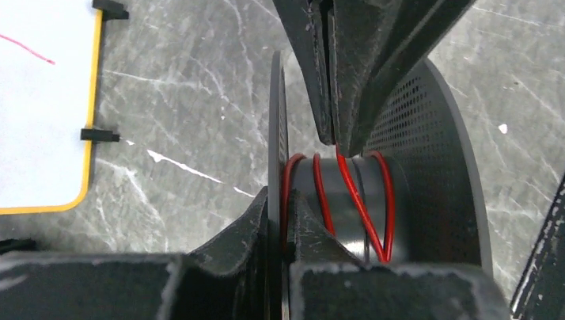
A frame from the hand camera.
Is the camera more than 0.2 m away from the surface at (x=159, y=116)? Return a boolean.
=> True
